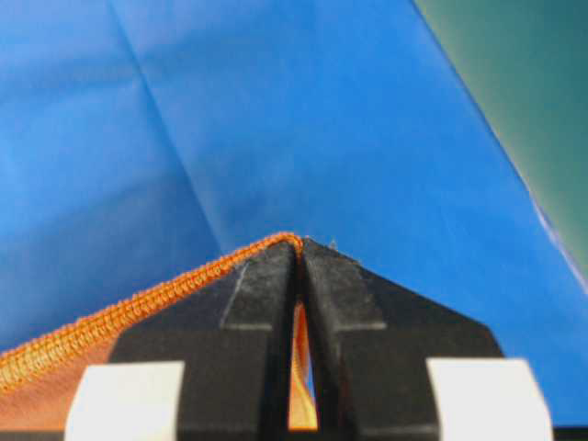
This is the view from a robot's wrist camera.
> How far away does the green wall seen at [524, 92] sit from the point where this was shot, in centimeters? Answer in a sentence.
The camera is separated from the green wall seen at [524, 92] by 36.8 cm.
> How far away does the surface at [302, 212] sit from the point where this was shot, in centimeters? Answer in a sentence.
The camera is separated from the surface at [302, 212] by 33.3 cm.
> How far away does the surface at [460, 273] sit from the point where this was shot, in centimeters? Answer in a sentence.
The camera is separated from the surface at [460, 273] by 32.2 cm.
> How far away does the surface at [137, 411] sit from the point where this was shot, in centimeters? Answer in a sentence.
The camera is separated from the surface at [137, 411] by 7.8 cm.
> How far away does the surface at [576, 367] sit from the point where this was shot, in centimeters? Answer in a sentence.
The camera is separated from the surface at [576, 367] by 30.5 cm.
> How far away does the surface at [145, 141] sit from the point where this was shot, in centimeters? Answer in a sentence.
The camera is separated from the surface at [145, 141] by 34.6 cm.
